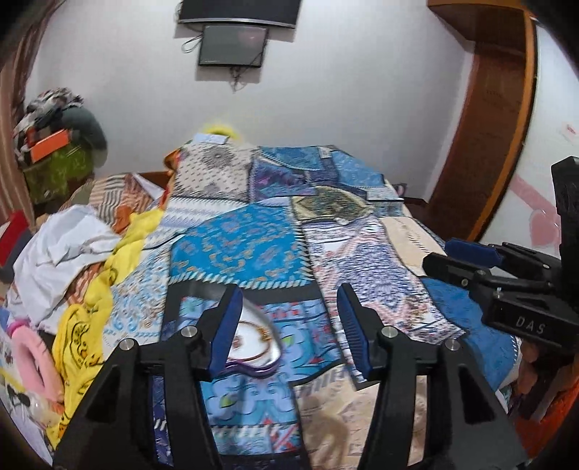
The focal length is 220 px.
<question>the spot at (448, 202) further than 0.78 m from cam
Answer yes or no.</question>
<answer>yes</answer>
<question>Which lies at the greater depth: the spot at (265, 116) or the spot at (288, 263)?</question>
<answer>spot at (265, 116)</answer>
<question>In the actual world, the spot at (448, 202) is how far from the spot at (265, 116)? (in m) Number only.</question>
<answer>1.81</answer>
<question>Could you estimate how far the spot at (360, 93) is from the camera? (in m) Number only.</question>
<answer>1.34</answer>
